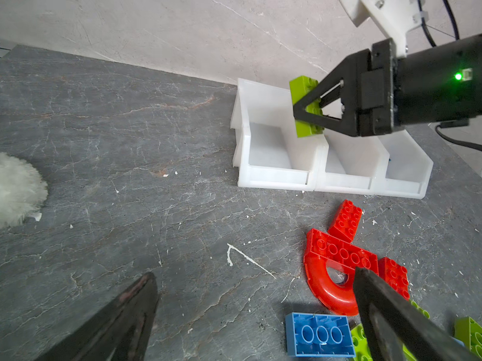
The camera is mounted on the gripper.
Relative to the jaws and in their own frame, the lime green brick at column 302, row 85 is 5.3 cm to the right, 6.7 cm up and 18.6 cm forward.
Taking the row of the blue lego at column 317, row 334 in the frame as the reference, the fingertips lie above it.
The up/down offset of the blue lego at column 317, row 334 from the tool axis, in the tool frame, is 14.5 cm down.
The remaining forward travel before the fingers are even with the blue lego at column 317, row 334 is 5.4 cm.
